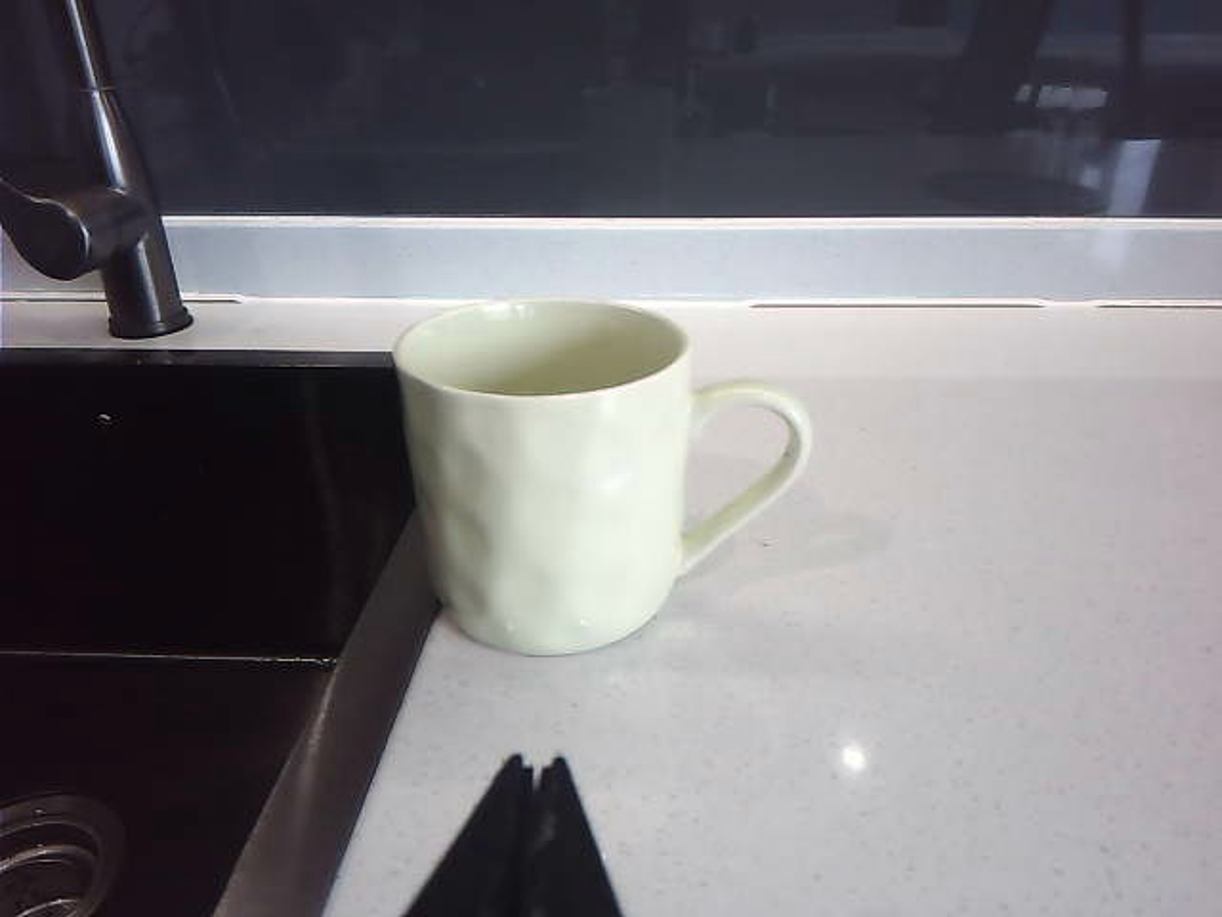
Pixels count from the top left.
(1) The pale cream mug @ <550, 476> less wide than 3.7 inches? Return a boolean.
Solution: false
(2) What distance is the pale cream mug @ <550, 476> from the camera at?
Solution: The camera is 24.4 centimetres from the pale cream mug @ <550, 476>.
